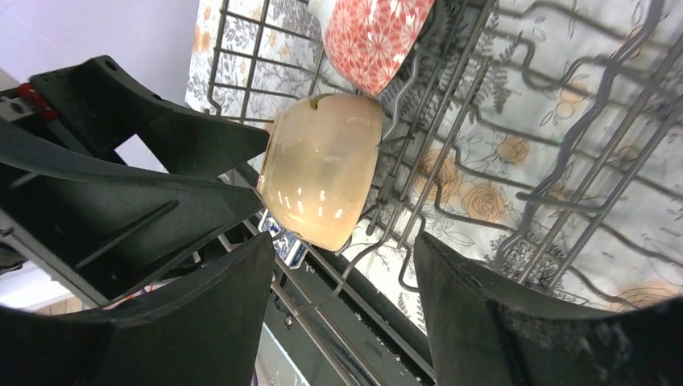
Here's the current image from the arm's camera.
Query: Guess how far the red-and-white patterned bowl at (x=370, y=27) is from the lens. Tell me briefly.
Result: About 17.9 centimeters.
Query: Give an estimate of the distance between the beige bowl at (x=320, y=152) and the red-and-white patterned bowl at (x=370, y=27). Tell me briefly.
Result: About 7.4 centimeters.
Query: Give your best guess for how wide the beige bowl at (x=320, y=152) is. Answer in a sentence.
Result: It's about 7.1 centimeters across.
